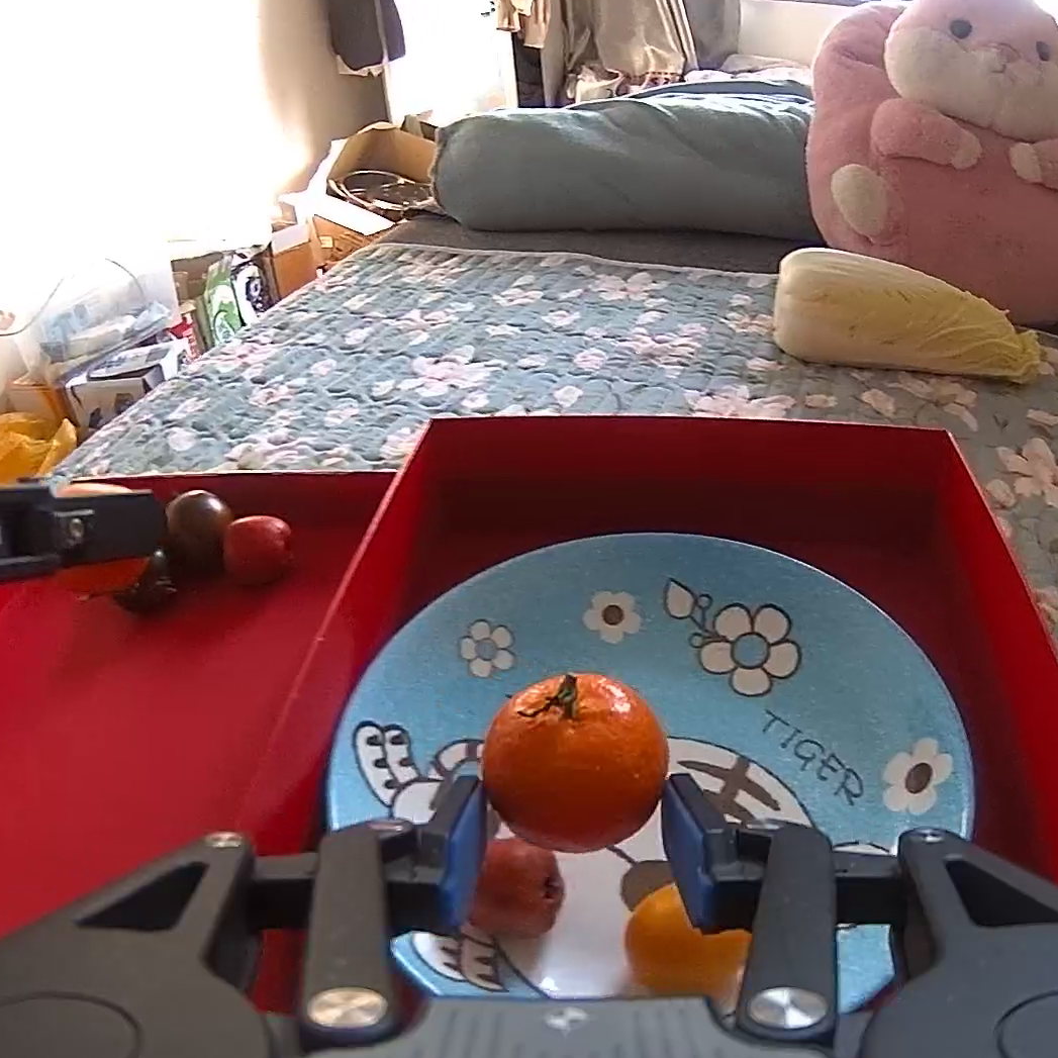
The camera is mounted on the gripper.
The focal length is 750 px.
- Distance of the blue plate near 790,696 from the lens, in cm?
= 26.4
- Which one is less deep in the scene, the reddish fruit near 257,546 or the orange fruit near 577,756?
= orange fruit
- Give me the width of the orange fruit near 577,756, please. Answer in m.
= 0.034
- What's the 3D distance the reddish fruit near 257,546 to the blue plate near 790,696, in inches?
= 9.5
